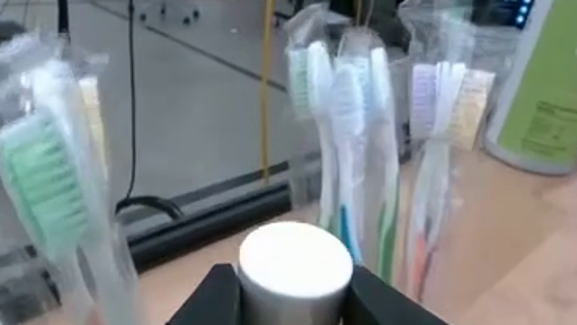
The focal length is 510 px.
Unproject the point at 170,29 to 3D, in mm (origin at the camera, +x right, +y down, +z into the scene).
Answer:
(-1021, -1137, 4365)

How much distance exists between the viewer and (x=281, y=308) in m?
0.088

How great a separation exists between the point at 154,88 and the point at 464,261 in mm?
2892

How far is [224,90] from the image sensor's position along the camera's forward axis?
3.233 meters

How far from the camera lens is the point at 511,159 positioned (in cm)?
59.7

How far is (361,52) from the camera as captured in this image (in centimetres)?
21.4

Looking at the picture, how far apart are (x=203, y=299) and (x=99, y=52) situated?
142.52 inches

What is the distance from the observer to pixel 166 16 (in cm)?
466.4

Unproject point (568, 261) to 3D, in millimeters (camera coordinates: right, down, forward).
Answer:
(233, 83, 437)

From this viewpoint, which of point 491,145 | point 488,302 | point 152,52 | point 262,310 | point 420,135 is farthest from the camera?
point 152,52

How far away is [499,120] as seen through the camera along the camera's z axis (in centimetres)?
60.7

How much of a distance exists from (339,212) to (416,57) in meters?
0.070

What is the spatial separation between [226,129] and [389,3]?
9.266 ft

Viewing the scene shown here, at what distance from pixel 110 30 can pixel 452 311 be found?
4.052 metres

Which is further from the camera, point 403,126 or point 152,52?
point 152,52

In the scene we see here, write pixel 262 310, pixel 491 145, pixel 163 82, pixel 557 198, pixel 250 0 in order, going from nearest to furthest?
pixel 262 310 → pixel 557 198 → pixel 491 145 → pixel 163 82 → pixel 250 0

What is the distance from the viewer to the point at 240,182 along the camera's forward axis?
7.231ft

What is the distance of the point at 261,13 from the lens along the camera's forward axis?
207.81 inches

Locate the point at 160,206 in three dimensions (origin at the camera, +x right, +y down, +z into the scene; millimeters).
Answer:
(-382, 131, 1486)

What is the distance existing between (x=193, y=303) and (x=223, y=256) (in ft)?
0.952

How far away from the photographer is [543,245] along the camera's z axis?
45.2 centimetres

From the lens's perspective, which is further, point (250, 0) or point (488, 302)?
point (250, 0)

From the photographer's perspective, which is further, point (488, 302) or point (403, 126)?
point (488, 302)
